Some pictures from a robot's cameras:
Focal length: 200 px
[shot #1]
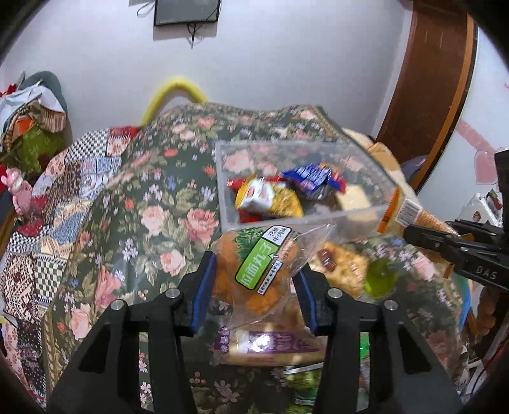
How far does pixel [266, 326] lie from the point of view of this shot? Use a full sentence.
From the viewpoint of this photo, pixel [266, 326] is 153 mm away.
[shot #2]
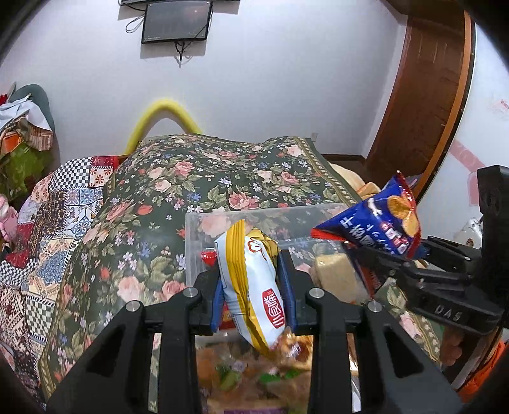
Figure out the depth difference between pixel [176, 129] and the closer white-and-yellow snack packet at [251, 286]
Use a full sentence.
Compared with the white-and-yellow snack packet at [251, 286], pixel [176, 129] is farther from the lens by 1114 mm.
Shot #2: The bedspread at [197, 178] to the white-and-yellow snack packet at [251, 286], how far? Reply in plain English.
Straight-line distance, the bedspread at [197, 178] to the white-and-yellow snack packet at [251, 286]: 325 mm.
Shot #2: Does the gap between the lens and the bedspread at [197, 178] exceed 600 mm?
nope
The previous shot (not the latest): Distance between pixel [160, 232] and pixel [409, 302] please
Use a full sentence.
Taking depth into account, pixel [160, 232] and pixel [409, 302] are 355 mm apart.
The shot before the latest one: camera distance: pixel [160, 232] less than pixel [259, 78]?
yep
